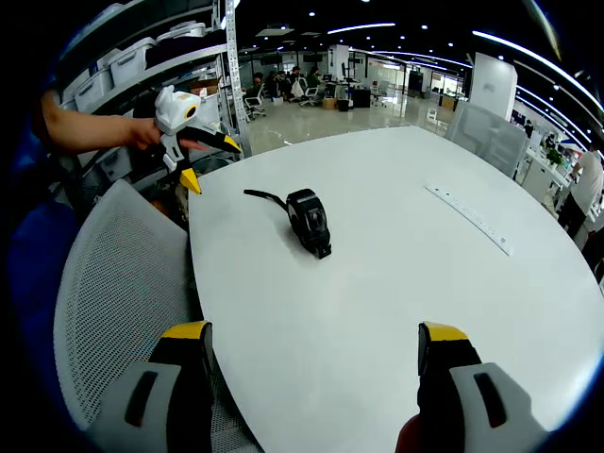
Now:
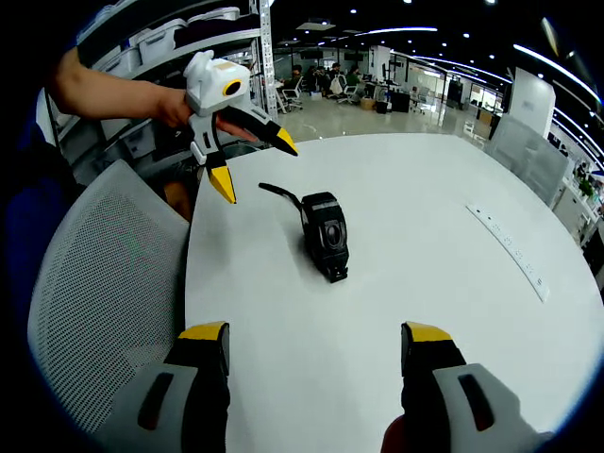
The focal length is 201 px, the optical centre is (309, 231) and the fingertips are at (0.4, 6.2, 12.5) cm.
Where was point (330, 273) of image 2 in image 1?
[317, 251]
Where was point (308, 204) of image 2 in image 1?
[293, 199]
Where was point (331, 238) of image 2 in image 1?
[315, 222]
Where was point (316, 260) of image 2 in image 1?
[305, 242]
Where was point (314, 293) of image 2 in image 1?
[305, 268]
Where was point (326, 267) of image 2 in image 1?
[313, 247]
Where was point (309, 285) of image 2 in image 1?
[300, 262]
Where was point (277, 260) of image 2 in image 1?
[270, 248]
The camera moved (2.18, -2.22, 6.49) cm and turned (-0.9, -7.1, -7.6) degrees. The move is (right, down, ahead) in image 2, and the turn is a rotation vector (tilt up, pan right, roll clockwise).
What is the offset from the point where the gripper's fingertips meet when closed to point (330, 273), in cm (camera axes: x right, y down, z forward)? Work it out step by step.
Match in image 1: (317, 251)
Lens distortion: small
Without the rotation = (317, 251) rotated by (0.9, 7.1, 7.6) degrees = (340, 251)
Parallax in y = 251 - 273 = -22 px
Pixels from centre = 251 - 231 = 20 px
Depth = (focal length * move down - pixels from centre * move ahead) / parallax = (201 * (-2.22) - 20 * 6.49) / (-22) = (-446.22 - 129.8) / (-22) = -576.02 / (-22) = 26.2 cm
Right of the camera = (x - centre x) * depth / focal length = (330 - 309) * 26.2 / 201 = 2.7 cm
Down from the camera = (y - centre y) * depth / focal length = (273 - 231) * 26.2 / 201 = 5.5 cm
Offset = (right, down, depth) - fingertips = (2.7, 5.5, 26.2) - (0.4, 6.2, 12.5) = (2.3, -0.7, 13.7) cm
Is that point where the fingertips would close? no
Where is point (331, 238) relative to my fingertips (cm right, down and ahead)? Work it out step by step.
Match in image 1: (315, 222)
Lens distortion: small
Without the rotation = (315, 222) rotated by (0.9, 7.1, 7.6) degrees = (341, 221)
Parallax in y = 221 - 238 = -17 px
Pixels from centre = 221 - 231 = -10 px
Depth = (focal length * move down - pixels from centre * move ahead) / parallax = (201 * (-2.22) - (-10) * 6.49) / (-17) = (-446.22 - (-64.9)) / (-17) = -381.32 / (-17) = 22.4 cm
Right of the camera = (x - centre x) * depth / focal length = (331 - 309) * 22.4 / 201 = 2.5 cm
Down from the camera = (y - centre y) * depth / focal length = (238 - 231) * 22.4 / 201 = 0.8 cm
Offset = (right, down, depth) - fingertips = (2.5, 0.8, 22.4) - (0.4, 6.2, 12.5) = (2.1, -5.4, 9.9) cm
Is that point where the fingertips would close? no
